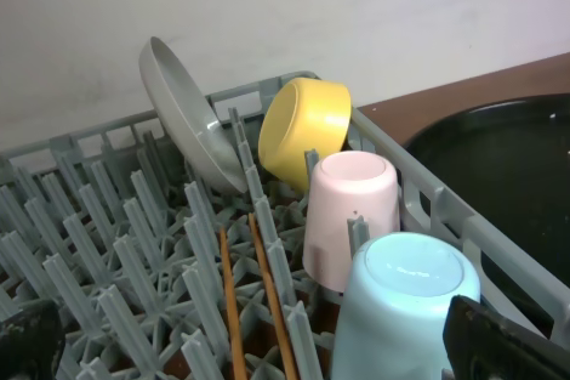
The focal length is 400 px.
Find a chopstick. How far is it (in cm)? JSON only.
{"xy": [233, 317], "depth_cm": 28.9}
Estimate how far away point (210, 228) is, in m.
0.36
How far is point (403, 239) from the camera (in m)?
0.20
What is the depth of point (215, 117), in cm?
51.0
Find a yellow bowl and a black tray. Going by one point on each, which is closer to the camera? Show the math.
Yellow bowl: at (306, 124), depth ≈ 35.4 cm
Black tray: at (537, 156), depth ≈ 40.6 cm
Comparison: 35.4 < 40.6
Closer to the camera: yellow bowl
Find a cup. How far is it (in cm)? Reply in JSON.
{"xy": [410, 272], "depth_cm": 18.1}
